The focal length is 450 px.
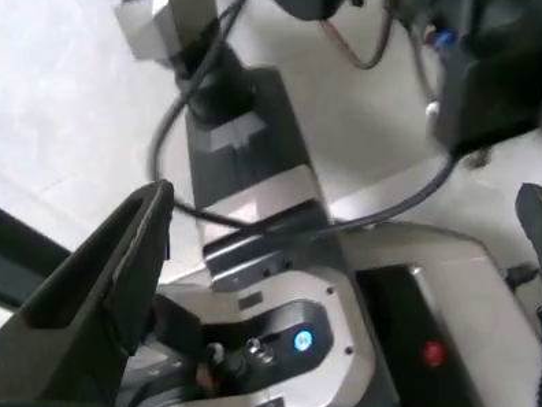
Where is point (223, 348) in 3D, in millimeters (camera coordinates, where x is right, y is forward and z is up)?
(-44, 435, -138)

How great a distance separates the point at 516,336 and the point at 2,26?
74.8 centimetres

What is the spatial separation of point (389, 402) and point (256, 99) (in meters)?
0.380

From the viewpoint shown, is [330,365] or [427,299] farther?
[427,299]

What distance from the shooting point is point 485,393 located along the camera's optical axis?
502 mm

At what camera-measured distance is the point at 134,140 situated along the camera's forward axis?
2.621 feet

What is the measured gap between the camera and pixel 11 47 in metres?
0.631

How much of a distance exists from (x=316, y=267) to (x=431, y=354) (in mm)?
220

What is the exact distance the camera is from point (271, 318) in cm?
43.8

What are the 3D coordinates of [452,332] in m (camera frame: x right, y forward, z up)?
(0.230, 0.550, -0.163)

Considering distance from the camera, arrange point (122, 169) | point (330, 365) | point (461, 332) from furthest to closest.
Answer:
point (122, 169) > point (461, 332) > point (330, 365)

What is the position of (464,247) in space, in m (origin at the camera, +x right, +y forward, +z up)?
(0.265, 0.592, -0.060)

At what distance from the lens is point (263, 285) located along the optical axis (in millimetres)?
456

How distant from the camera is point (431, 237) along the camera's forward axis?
2.034ft

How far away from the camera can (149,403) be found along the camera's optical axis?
0.382m

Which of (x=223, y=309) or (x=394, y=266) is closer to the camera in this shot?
(x=223, y=309)

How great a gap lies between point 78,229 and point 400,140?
0.676m

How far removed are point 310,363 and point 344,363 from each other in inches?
1.40

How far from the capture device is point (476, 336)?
1.753 ft

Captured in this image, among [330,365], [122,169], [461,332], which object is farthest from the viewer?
[122,169]

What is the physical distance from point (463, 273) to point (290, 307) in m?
0.275

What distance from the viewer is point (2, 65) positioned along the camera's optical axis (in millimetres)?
648

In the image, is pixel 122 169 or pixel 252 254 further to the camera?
pixel 122 169
